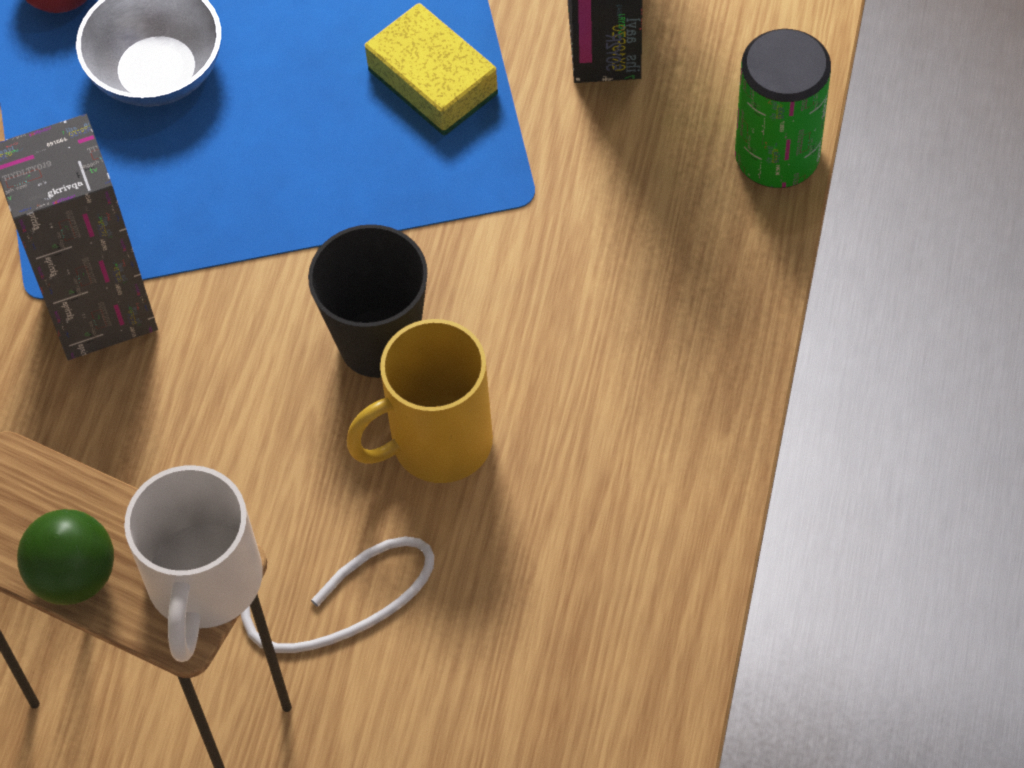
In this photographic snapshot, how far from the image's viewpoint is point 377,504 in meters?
1.81

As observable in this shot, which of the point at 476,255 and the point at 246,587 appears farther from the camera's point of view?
the point at 476,255

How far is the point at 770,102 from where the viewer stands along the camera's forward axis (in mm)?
1828

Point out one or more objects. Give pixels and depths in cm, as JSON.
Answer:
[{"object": "mug", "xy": [189, 538], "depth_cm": 151.1}]

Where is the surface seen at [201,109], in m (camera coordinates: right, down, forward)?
(-0.246, -0.217, 1.980)

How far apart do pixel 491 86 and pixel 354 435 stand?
0.36 m

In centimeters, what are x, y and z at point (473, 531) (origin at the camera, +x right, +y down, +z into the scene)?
(-2.8, 10.6, 179.3)

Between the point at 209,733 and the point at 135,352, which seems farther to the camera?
the point at 135,352

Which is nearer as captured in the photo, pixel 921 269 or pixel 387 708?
pixel 387 708

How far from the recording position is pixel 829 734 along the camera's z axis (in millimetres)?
2580

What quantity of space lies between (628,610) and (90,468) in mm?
419

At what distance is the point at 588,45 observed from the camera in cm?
193.9

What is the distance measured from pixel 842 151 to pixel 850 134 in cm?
2.6

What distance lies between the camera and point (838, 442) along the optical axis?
2.74 metres

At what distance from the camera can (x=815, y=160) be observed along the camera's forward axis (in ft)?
6.28

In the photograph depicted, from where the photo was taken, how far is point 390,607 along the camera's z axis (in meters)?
1.76

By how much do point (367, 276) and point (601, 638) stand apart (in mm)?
325

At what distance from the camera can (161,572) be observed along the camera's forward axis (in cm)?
142.2
